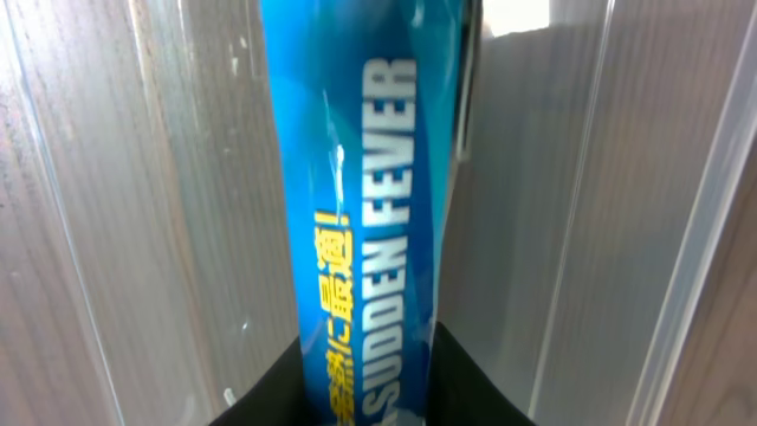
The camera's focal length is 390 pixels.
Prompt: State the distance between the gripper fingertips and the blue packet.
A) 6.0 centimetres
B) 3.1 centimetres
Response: A

